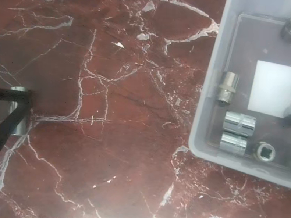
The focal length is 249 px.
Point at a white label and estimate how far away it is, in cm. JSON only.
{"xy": [273, 90], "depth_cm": 22.8}
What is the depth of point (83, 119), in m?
0.26
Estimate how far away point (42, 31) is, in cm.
28.5
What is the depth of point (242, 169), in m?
0.16
